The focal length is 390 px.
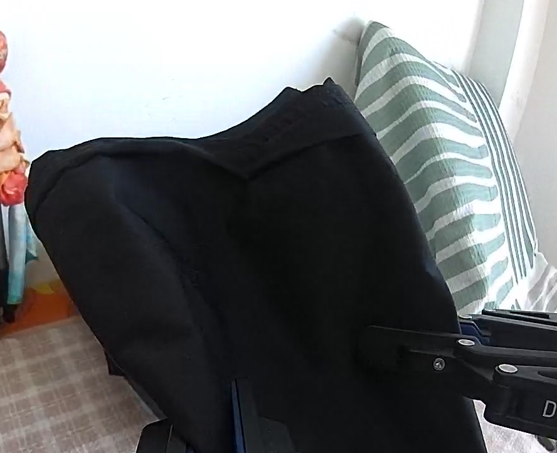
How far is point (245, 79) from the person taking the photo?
51.6 centimetres

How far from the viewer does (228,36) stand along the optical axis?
0.463 meters

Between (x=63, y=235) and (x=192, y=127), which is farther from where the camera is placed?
(x=192, y=127)

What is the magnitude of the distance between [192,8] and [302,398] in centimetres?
44.7

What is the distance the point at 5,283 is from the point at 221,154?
33.1 cm

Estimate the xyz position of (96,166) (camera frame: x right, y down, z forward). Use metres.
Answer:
(-0.063, -0.023, 0.125)

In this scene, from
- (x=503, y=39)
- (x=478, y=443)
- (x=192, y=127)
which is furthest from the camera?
(x=503, y=39)

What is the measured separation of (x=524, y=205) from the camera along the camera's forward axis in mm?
866

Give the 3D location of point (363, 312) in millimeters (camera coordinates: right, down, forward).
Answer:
(37, 35, 158)

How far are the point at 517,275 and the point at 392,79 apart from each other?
1.686ft

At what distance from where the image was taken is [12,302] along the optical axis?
0.326 meters

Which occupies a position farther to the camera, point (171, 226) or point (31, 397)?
point (31, 397)

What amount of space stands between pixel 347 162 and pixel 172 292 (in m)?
0.091

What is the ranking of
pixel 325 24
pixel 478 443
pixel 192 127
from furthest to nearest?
pixel 325 24
pixel 192 127
pixel 478 443

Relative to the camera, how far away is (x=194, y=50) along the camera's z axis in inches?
17.44

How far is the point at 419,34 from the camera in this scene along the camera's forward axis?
2.389ft

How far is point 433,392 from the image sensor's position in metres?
0.145

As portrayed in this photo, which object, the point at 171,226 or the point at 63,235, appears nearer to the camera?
the point at 63,235

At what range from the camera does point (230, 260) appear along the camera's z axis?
14.4 centimetres

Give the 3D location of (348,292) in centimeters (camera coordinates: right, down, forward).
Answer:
(2.9, 2.7, 15.7)

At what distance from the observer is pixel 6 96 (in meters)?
0.268

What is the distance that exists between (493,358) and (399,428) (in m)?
0.052

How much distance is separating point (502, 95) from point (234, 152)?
1.044 m
